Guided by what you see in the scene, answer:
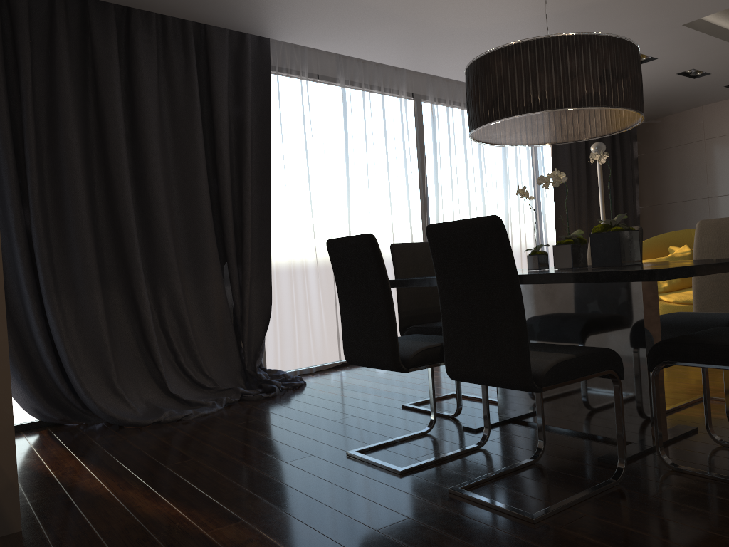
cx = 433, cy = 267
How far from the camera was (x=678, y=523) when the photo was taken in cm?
188

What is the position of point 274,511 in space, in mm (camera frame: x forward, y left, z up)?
(2187, 556, -853)

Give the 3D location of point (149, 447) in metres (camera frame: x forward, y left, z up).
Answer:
(3.15, 1.43, -0.91)

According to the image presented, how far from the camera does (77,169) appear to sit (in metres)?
3.70

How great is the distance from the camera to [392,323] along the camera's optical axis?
250 centimetres

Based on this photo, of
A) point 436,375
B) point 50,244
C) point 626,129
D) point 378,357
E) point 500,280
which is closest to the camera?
point 500,280

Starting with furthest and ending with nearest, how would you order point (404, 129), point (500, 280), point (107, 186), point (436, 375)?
point (404, 129)
point (436, 375)
point (107, 186)
point (500, 280)

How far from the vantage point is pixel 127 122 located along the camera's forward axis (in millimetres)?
4050

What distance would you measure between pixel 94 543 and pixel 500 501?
1.33 m

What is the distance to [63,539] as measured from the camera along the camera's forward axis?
207cm

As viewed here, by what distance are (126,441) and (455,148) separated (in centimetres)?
420

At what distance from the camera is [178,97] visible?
424 cm

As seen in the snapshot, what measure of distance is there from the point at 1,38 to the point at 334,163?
2.48 m

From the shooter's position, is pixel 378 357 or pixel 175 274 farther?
pixel 175 274

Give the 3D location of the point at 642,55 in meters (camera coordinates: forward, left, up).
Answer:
(5.50, -1.84, 1.85)

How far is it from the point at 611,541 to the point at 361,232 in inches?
160

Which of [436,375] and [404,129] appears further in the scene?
[404,129]

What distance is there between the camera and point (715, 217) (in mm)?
7458

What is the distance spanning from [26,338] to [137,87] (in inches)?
66.1

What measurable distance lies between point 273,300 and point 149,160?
1.38 meters

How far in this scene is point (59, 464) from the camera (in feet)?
9.74

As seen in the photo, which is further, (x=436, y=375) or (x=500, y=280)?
(x=436, y=375)

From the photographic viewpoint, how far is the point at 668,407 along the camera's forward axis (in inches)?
125
